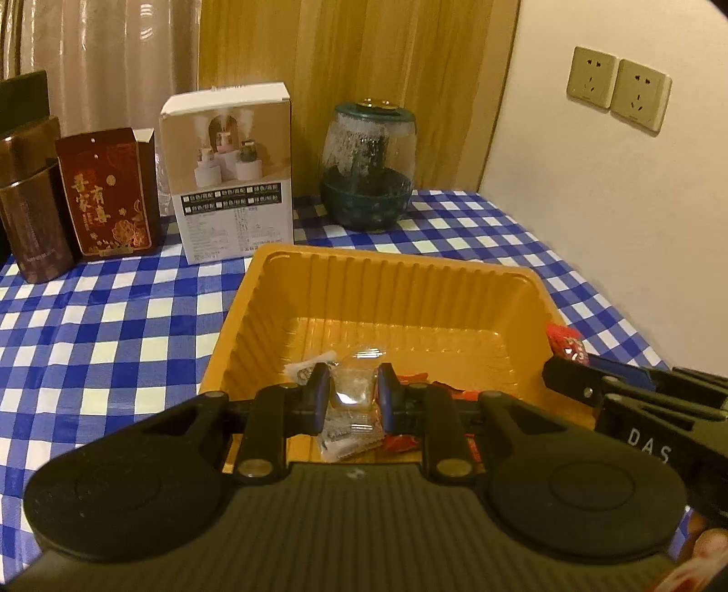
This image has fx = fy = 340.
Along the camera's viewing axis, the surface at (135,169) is 304 millimeters out.
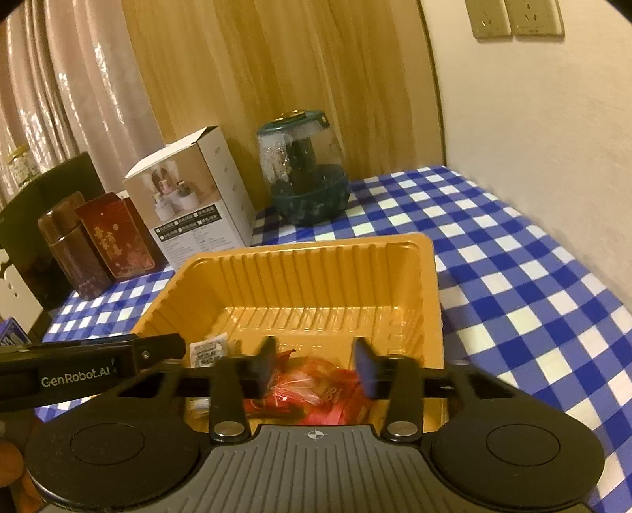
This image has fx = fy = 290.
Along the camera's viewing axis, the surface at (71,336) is 382 millimeters out.
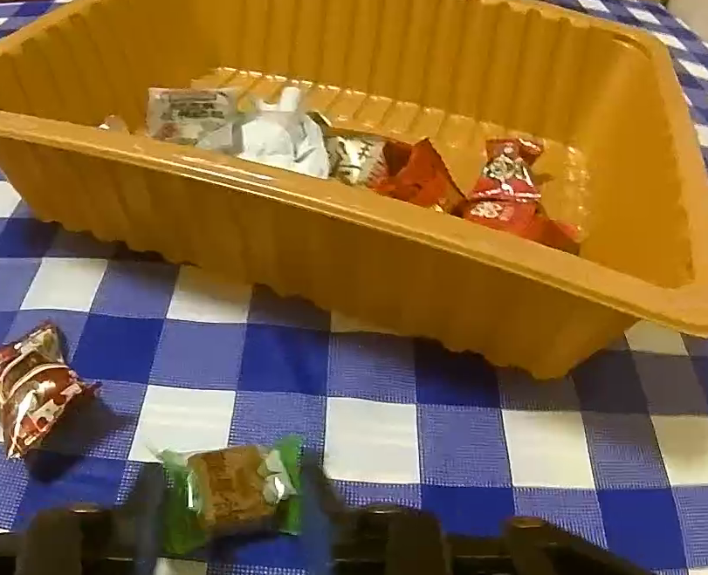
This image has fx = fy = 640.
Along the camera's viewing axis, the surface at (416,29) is 319 millimeters out.
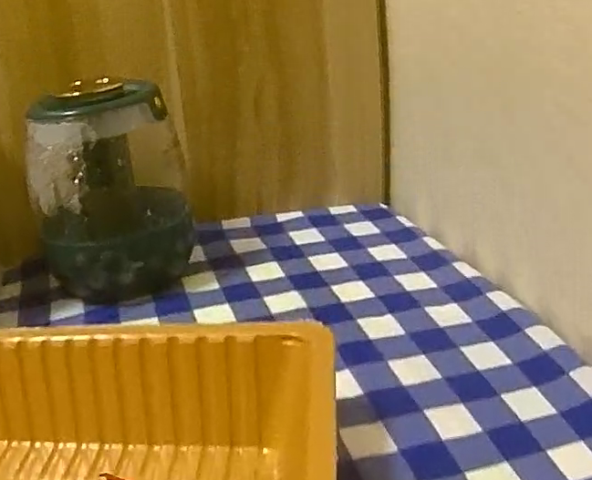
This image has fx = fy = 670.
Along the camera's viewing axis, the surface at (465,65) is 544 millimeters out.
